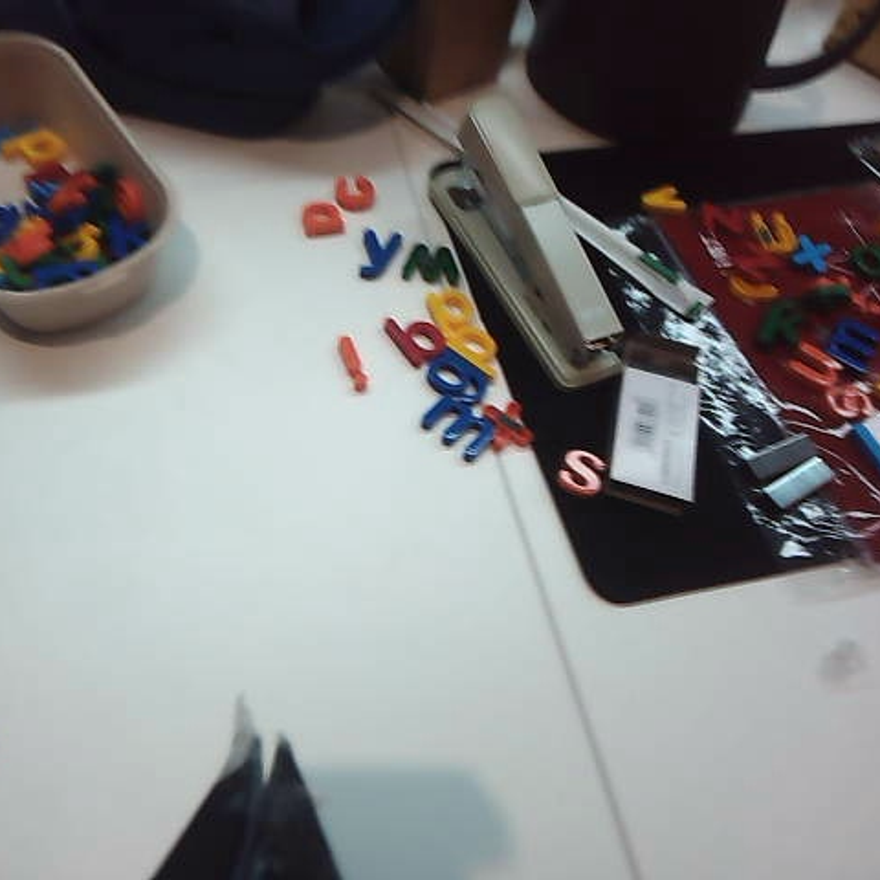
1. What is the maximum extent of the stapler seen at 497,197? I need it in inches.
approx. 6.0 inches
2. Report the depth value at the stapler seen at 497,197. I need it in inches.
approx. 17.4 inches
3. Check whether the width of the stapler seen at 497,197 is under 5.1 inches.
yes
